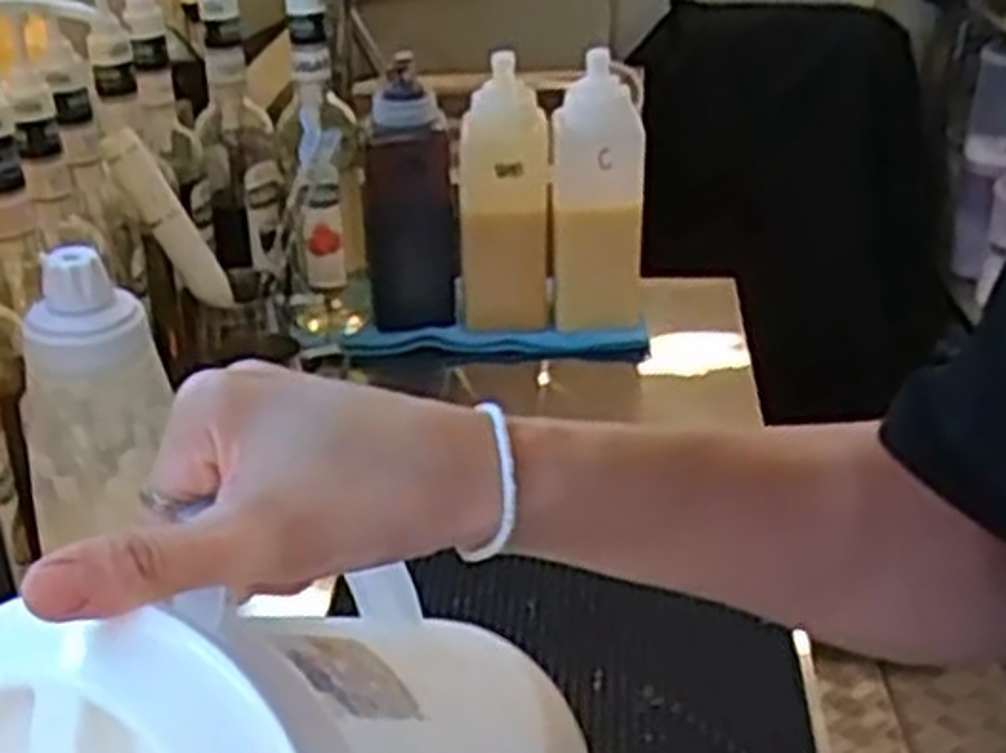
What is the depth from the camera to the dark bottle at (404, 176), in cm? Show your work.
Opposite edges: (401, 53), (417, 332)
Actual span across the view ≈ 25.1 cm
Apparent span = √((417 − 401)² + (332 − 53)²) = 279 px
Focal length ≈ 1280 px
Distance = focal length × actual span / apparent span = 1280 × 25.1 / 279 = 115.2 cm
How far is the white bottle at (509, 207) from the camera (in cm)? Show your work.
Opposite edges: (503, 49), (502, 332)
Actual span across the view ≈ 25.7 cm
Apparent span = √((503 − 502)² + (332 − 49)²) = 283 px
Distance = focal length × actual span / apparent span = 1280 × 25.7 / 283 = 116.2 cm
